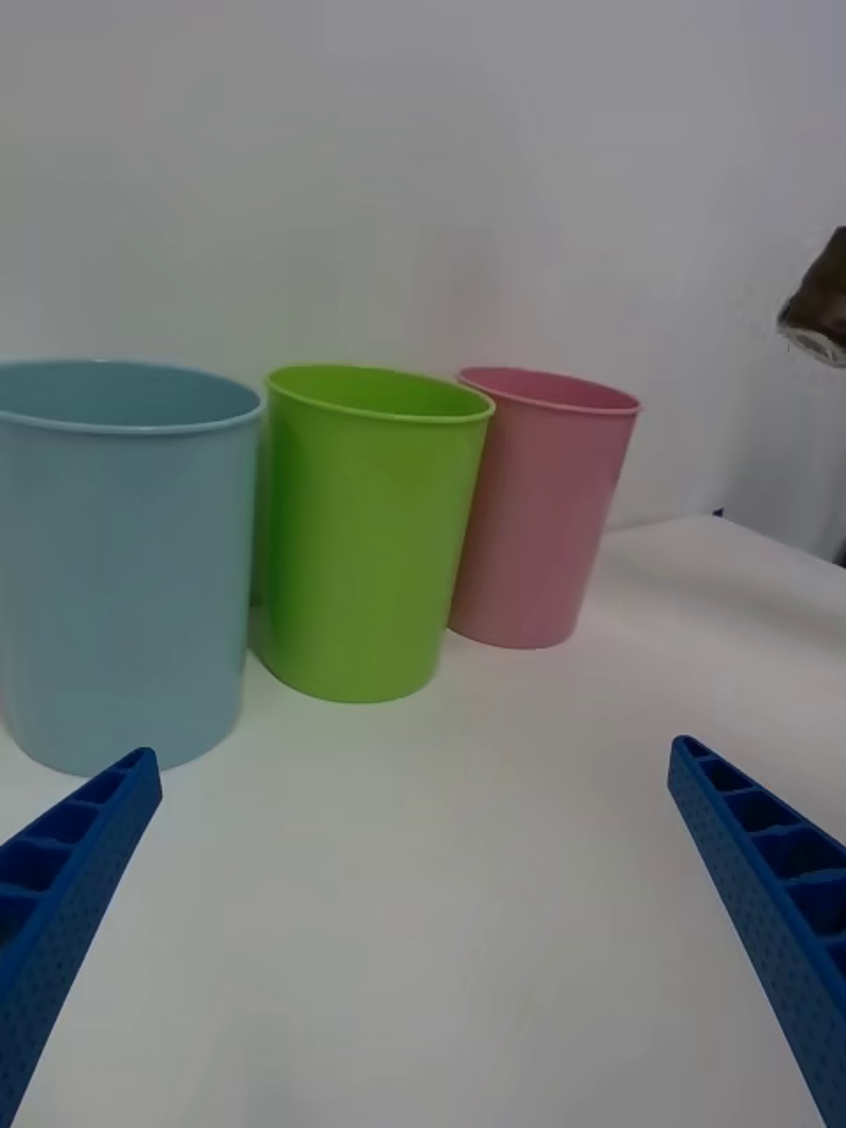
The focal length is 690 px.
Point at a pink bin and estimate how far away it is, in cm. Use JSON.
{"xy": [538, 503], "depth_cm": 56.1}
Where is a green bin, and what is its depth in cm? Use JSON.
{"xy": [371, 531], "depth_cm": 45.9}
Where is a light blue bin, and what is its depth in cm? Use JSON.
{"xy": [124, 556], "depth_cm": 35.8}
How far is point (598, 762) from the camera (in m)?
0.485
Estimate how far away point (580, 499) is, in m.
0.569
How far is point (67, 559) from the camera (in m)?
0.353
